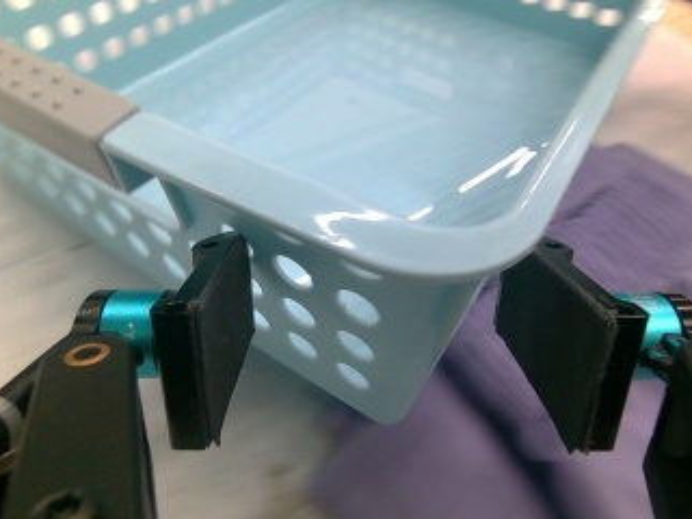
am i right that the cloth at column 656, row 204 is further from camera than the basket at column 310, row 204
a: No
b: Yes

b

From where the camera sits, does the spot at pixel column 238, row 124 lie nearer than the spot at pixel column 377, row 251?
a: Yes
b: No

b

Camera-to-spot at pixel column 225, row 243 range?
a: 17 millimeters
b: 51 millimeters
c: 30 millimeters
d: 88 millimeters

d

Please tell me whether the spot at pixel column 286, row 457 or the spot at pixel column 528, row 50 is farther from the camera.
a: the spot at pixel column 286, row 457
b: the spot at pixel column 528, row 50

b

